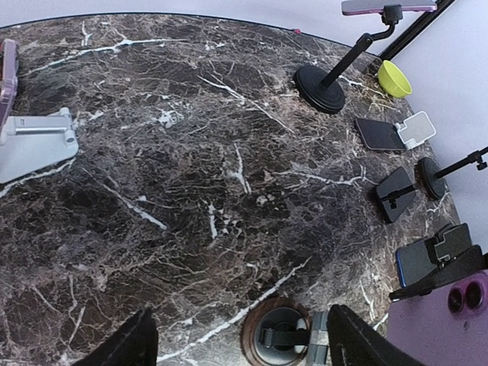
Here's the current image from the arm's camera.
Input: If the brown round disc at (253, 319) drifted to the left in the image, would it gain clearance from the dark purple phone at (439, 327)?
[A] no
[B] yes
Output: [B]
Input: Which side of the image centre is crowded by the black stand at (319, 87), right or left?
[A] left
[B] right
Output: [B]
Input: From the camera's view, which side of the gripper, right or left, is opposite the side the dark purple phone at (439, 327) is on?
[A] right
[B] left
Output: [B]
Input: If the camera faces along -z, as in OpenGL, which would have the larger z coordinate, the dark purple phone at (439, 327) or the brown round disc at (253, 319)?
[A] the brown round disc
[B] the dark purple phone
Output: [B]
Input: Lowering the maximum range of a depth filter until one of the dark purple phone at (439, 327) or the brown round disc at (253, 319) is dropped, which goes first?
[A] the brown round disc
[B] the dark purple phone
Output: [A]
